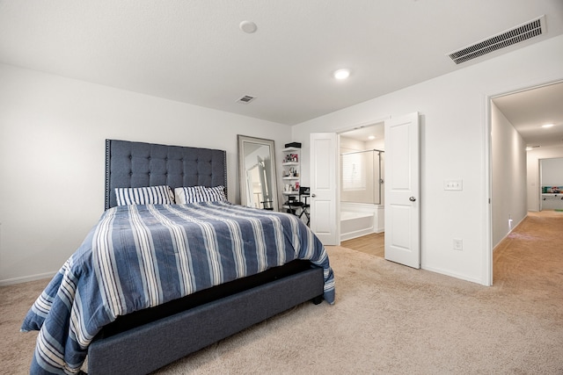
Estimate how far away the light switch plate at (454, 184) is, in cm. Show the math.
Edges: (444, 185), (462, 185)
True size ≈ 22.0 cm
Size in the image = 462 - 444 = 18 px
Focal length ≈ 230 px
Distance = focal length × true size / size in the image = 230 × 22.0 / 18 = 281.1 cm
